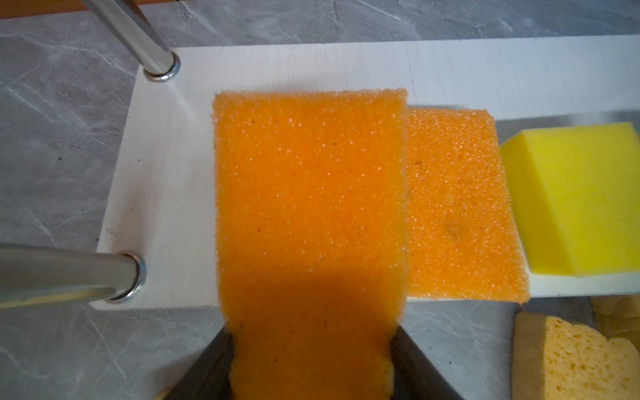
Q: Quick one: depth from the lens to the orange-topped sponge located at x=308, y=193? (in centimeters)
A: 8.1cm
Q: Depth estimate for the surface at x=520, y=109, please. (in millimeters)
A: 179mm
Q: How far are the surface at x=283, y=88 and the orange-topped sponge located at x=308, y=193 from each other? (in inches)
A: 5.3in
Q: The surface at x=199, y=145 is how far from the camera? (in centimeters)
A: 17.3cm
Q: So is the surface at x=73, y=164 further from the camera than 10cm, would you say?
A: Yes
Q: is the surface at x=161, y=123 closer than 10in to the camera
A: Yes
